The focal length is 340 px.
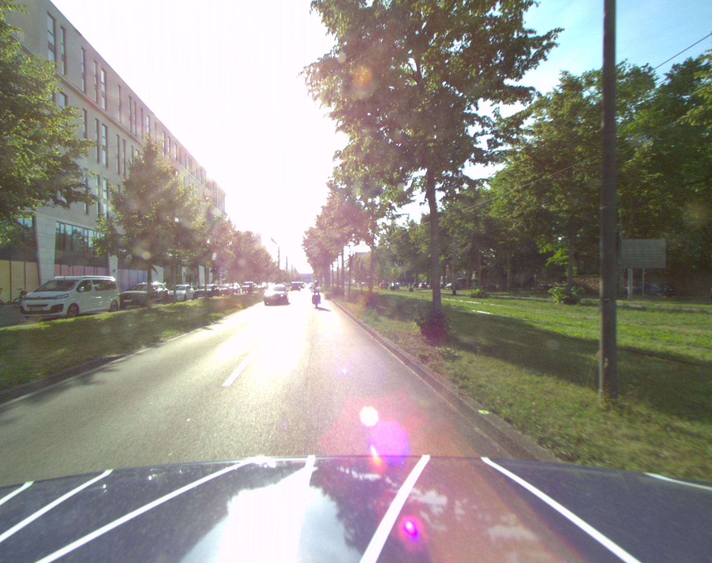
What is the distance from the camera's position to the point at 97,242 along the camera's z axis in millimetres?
15029

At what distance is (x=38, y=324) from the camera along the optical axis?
491 inches

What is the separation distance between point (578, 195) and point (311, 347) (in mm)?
15848

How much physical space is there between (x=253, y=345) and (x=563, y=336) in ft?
27.7

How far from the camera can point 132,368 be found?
21.5ft

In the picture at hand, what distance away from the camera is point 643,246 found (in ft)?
89.7

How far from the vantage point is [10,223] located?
790 cm

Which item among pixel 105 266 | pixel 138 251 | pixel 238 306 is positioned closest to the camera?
pixel 138 251

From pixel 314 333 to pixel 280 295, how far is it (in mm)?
14787

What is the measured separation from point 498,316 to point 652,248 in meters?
19.5

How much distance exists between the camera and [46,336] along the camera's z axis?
9348mm

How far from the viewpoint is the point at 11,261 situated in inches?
847

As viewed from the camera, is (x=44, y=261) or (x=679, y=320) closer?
(x=679, y=320)

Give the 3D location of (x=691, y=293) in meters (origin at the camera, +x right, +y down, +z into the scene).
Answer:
(33.46, 1.27, 39.46)

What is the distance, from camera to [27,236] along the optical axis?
8.41 meters

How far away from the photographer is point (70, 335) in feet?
31.5

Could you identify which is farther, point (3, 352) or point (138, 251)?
point (138, 251)

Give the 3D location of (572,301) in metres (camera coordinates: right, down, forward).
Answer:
(11.28, 1.08, 19.82)

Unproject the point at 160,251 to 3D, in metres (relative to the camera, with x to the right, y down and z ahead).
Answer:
(-9.83, -1.49, 15.65)

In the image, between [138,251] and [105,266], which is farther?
[105,266]

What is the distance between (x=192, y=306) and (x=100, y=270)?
18866 mm

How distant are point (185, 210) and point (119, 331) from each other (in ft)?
26.7

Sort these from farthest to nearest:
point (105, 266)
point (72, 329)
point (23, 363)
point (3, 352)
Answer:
1. point (105, 266)
2. point (72, 329)
3. point (3, 352)
4. point (23, 363)
